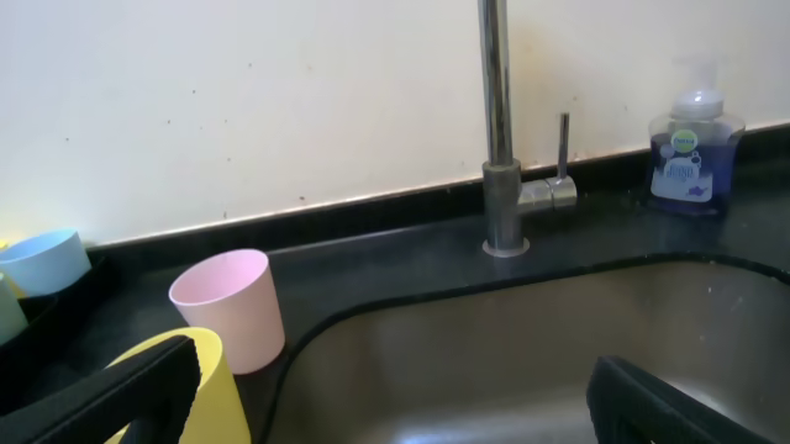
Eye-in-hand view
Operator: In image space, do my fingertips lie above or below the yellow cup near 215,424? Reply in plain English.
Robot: In the photo, the fingertips are above the yellow cup near 215,424.
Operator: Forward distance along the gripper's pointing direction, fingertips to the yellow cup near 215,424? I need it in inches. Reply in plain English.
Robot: Approx. 2.6 inches.
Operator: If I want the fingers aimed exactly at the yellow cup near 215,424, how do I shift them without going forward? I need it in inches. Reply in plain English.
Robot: 3.9 inches left and 4.9 inches down in the gripper's own frame.
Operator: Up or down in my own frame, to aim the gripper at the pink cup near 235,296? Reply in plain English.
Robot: For pointing at the pink cup near 235,296, the required vertical shift in gripper coordinates is down.
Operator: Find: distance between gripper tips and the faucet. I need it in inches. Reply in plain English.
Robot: roughly 12.6 inches
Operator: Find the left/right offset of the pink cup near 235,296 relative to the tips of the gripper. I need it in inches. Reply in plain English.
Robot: About 4.6 inches left, I think.
